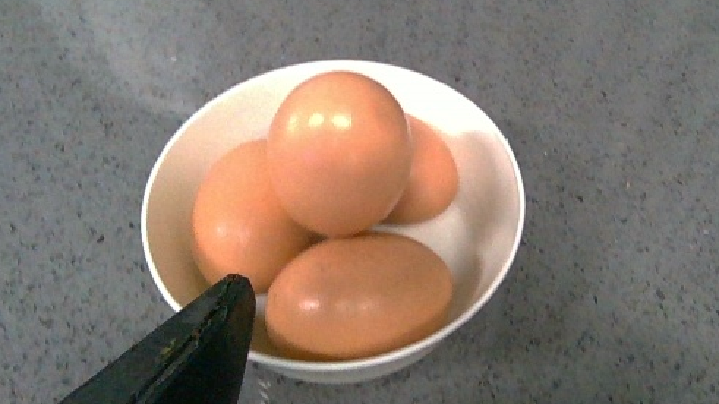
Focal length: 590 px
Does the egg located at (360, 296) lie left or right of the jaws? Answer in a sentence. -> Measured against the claw, the egg located at (360, 296) lies left.
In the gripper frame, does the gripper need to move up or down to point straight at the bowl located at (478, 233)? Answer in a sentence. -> In the gripper frame, the vertical direction toward the bowl located at (478, 233) is down.
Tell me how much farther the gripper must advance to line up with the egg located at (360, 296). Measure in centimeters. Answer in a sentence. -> The fingertips would draw level with the egg located at (360, 296) after a forward move of 4.7 centimeters.
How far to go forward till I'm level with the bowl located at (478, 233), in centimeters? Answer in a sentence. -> The along-axis distance from the fingertips to the bowl located at (478, 233) works out to 9.0 centimeters.
